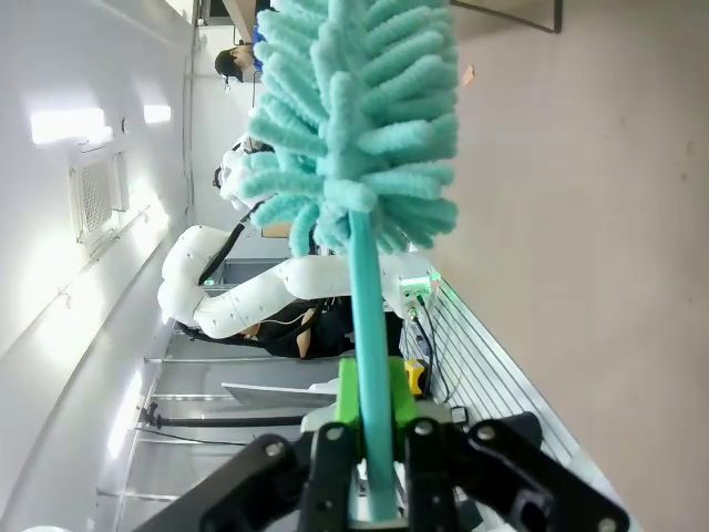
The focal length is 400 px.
Given the spot at pixel (374, 190) and the spot at pixel (413, 314), return the one closer to the camera.
spot at pixel (374, 190)

Which lies at a shorter distance from the camera: the spot at pixel (114, 237) or the spot at pixel (189, 84)?
spot at pixel (114, 237)

Depth-wise, the spot at pixel (43, 378) or the spot at pixel (551, 265): which comes first?
spot at pixel (551, 265)

